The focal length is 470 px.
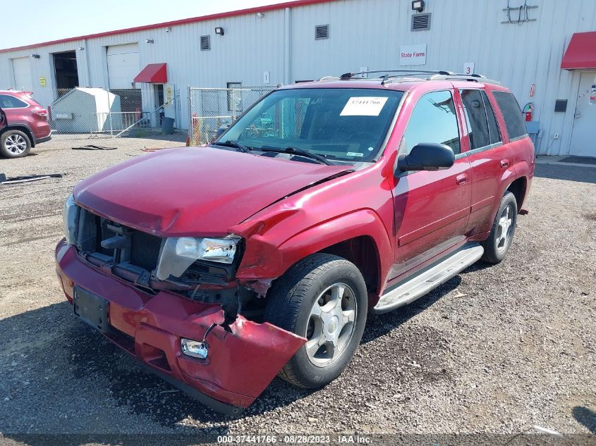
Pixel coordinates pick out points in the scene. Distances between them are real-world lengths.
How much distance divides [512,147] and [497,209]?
71cm

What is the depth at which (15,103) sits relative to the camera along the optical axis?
13320 mm

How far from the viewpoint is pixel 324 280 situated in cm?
269

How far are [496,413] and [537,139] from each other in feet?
48.6

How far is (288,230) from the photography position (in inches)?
101

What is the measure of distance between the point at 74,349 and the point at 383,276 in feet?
7.41

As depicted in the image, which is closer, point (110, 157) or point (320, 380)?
point (320, 380)

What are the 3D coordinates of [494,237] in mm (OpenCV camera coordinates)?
(2100, 158, 5051)

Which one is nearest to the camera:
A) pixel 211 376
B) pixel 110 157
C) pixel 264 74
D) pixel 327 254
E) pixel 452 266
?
pixel 211 376

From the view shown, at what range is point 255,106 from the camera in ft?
14.8

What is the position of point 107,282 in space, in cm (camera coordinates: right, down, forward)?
(-113, 35, 280)

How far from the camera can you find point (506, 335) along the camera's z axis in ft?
12.4

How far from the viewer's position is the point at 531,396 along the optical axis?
298 centimetres

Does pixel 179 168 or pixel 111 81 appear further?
pixel 111 81

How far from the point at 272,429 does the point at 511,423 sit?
1.37 m

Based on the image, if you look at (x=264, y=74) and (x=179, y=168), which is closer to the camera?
(x=179, y=168)

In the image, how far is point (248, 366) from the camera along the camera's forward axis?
240 centimetres

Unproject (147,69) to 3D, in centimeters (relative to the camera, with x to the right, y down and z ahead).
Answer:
(-852, -872, 2686)

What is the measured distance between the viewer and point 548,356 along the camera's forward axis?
346 centimetres

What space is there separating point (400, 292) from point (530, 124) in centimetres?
1399

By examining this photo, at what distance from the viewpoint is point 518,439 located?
2.60m

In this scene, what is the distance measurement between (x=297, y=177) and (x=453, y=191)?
1.62 metres

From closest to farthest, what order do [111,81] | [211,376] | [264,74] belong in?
[211,376] → [264,74] → [111,81]
